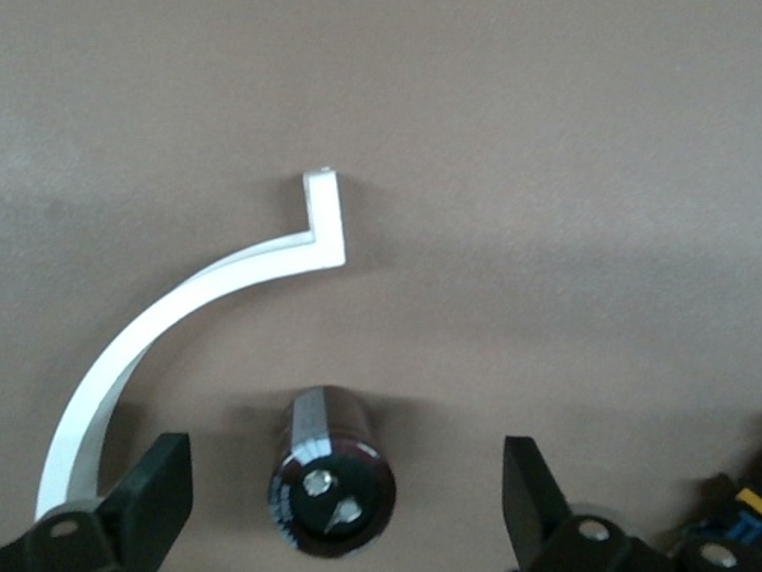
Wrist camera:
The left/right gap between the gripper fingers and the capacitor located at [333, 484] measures 0.1cm left.
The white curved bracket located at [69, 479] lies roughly 7.2cm from the fingertips.
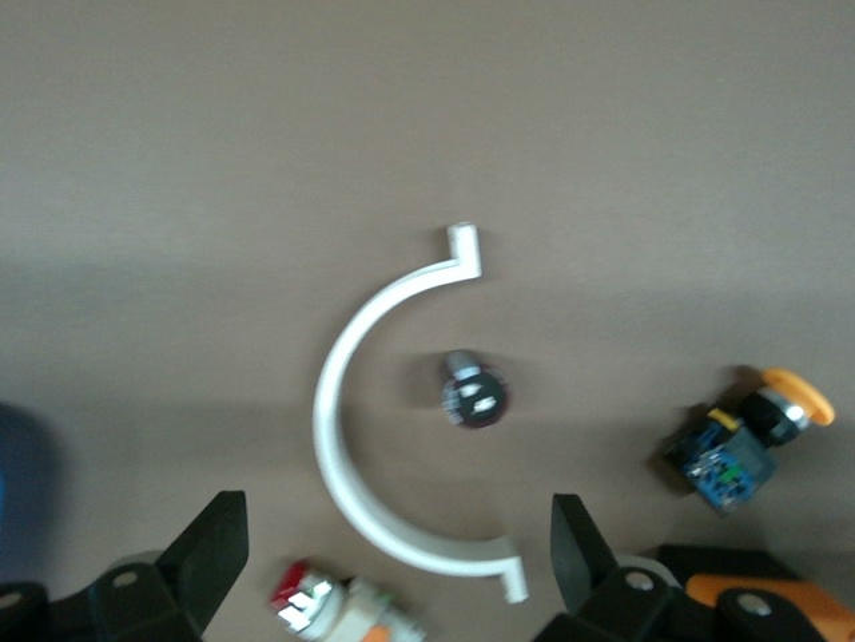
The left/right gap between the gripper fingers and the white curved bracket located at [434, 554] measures 1.2cm right.
